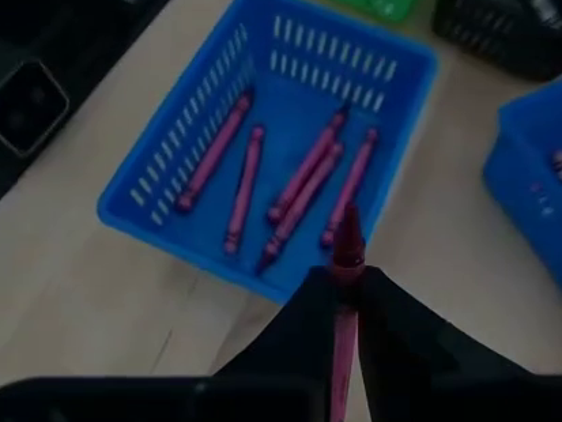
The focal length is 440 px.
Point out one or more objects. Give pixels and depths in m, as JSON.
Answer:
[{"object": "maroon crayon", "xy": [343, 245], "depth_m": 0.099}]

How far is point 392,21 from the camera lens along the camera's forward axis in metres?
0.304

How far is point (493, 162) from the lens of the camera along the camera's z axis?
9.69 inches

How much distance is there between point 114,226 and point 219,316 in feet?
0.247

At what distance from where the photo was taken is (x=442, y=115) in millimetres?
282

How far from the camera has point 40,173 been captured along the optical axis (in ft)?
0.852

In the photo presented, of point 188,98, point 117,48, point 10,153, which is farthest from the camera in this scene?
point 117,48

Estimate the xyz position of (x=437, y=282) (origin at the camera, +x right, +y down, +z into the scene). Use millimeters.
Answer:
(87, 40, 242)

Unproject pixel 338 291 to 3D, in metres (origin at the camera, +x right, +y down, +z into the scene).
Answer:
(0.013, 0.018, 0.096)

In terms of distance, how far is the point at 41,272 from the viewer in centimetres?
24.0

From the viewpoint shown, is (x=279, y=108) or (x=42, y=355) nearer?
(x=42, y=355)

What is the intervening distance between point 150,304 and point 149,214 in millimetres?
47

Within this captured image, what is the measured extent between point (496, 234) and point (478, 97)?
3.81 inches

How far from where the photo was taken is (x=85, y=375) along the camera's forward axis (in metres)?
0.222

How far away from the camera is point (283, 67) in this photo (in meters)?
0.277

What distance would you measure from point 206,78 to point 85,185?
94 mm

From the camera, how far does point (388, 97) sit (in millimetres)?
259

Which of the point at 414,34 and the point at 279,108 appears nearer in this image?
the point at 279,108
